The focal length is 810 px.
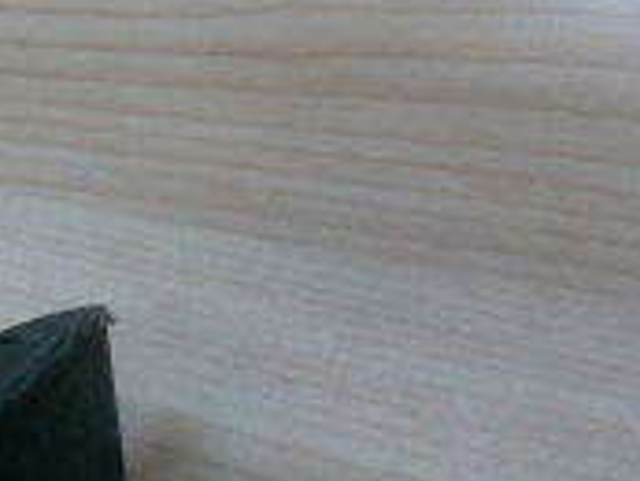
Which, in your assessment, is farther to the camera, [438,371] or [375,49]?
[375,49]

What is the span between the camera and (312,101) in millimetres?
137

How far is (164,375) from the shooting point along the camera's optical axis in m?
0.115

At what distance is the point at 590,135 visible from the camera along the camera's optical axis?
12.6cm

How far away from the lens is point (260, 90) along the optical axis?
14.0 cm

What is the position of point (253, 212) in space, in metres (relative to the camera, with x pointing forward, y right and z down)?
(0.127, -0.010, -0.004)

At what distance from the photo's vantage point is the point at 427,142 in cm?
13.0

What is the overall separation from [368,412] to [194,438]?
0.024 meters

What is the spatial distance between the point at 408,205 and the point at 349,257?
13 mm

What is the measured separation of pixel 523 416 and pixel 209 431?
0.042 meters

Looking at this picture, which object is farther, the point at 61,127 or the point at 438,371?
the point at 61,127

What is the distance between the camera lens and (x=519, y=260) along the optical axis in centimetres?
11.7

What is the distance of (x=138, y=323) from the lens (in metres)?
0.120

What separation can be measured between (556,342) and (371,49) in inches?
2.45

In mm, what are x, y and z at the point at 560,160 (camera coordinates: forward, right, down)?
(124, 38, -13)

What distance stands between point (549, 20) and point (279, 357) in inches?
3.00

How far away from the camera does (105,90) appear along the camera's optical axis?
0.474 ft

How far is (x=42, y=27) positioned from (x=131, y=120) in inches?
1.17

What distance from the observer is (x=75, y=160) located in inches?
5.40

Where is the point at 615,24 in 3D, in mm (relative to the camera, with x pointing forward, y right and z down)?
(137, 52, -38)

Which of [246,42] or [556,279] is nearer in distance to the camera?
[556,279]
